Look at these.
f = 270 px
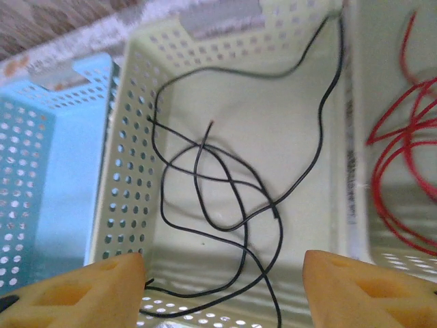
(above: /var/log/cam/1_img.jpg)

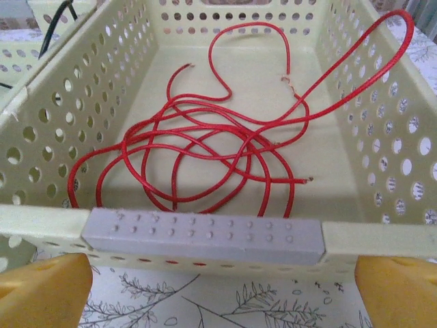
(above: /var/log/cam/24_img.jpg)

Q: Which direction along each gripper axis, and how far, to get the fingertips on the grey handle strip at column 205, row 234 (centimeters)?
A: left: 0.6 cm, up: 1.5 cm, back: 0.2 cm
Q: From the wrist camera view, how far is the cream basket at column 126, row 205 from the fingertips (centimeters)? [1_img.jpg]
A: 20.5 cm
